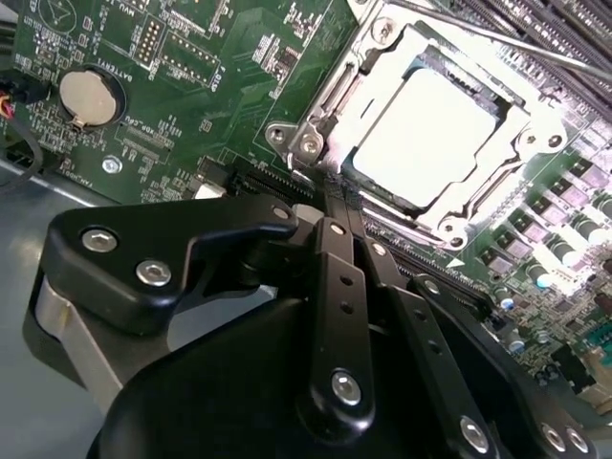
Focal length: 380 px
Query: What is the depth value of the locking levers seen at (498, 37)? Tell me briefly.
Result: Roughly 5.1 in from the viewpoint.
Query: Depth of the round coin battery seen at (91, 95) from the viewer? Tell me briefly.
Result: About 5.3 in from the camera.
Query: Estimate the distance from the camera to the spot at (406, 215). Tell me briefly.
Result: It's 6.4 in away.
Query: how far is the spot at (340, 345) from the locking levers seen at (498, 37) in real life
Tell me briefly.
Result: I get 4.7 in.
Query: Give the depth of the spot at (188, 141) relative to the camera. Tell me briefly.
Result: I'd estimate 5.9 in.
Query: ok so the cpu cover seen at (377, 58) and the spot at (598, 319), which one is further away from the camera in this shot
Tell me briefly.
Result: I think the spot at (598, 319).
